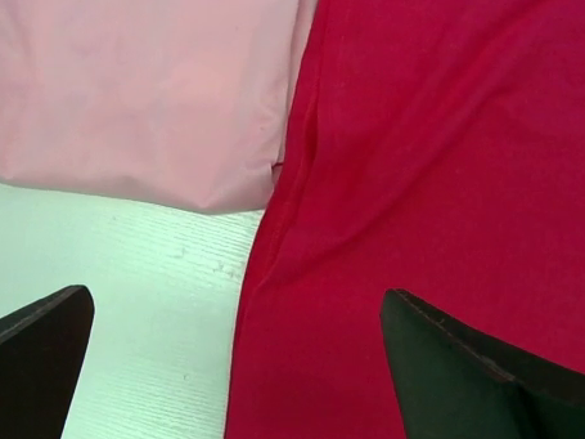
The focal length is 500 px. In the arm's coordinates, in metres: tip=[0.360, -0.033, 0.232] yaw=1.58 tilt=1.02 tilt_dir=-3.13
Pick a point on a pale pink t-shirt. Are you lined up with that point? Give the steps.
Pale pink t-shirt: at (124, 71)
Spot straight below the gripper: (250, 304)
Error right in the image ≈ -0.093 m
Error up in the image ≈ 0.170 m
Image right, in the arm's axes = (cos(yaw), sin(yaw)) = (cos(1.58), sin(1.58)) = (-0.009, 1.000)
Image up, in the arm's axes = (-sin(yaw), cos(yaw)) = (-1.000, -0.009)
Move = error right · image right + error up · image up = -0.093 · (-0.009, 1.000) + 0.170 · (-1.000, -0.009) = (-0.169, -0.095) m
Target = tip + move = (0.360, -0.033) + (-0.169, -0.095) = (0.191, -0.128) m
Length of the move = √((-0.169)² + (-0.095)²) = 0.194 m
Lined up (within 0.02 m)? 0.194 ≥ 0.02, so no
